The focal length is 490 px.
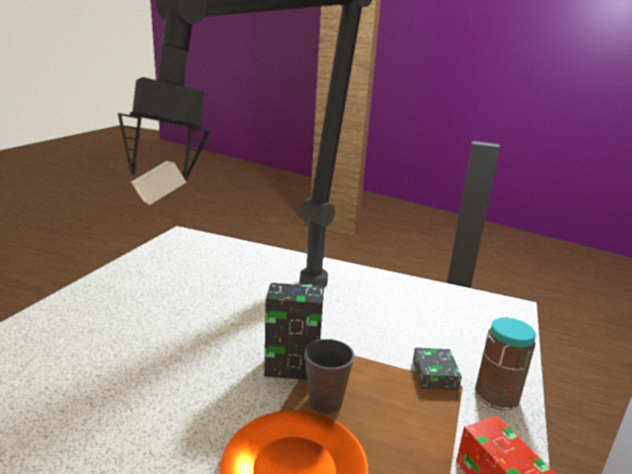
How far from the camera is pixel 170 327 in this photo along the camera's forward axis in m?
1.046

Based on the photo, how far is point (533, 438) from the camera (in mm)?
810

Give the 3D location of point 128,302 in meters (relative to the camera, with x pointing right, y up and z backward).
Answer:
(-0.432, -0.152, -1.128)

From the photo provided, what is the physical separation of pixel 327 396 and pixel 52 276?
88.71 inches

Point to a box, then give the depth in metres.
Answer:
(436,368), 0.913 metres

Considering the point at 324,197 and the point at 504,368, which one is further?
the point at 324,197

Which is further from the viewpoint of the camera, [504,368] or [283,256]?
[283,256]

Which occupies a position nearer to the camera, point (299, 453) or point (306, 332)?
point (299, 453)

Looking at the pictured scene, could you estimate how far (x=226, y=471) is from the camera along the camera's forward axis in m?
0.698

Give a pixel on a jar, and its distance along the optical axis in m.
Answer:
[505, 362], 0.827 m

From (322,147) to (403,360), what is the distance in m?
0.503

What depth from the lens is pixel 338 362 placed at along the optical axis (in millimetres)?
864

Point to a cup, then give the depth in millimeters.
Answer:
(328, 379), 794 millimeters

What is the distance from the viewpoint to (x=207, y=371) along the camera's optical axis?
92.0 centimetres

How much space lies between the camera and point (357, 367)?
3.129 feet

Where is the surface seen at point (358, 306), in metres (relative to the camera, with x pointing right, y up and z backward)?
(0.103, -0.167, -1.169)

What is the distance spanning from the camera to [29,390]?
2.782 ft

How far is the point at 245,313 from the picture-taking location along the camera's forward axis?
111.3 centimetres

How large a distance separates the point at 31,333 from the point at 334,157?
74.4cm

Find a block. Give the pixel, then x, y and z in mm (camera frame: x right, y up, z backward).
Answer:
(158, 182), at (-259, 90, -802)

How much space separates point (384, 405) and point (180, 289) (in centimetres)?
58.7
